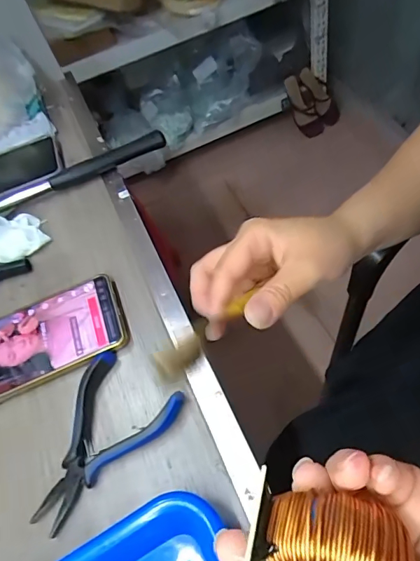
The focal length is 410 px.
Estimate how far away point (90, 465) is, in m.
0.280
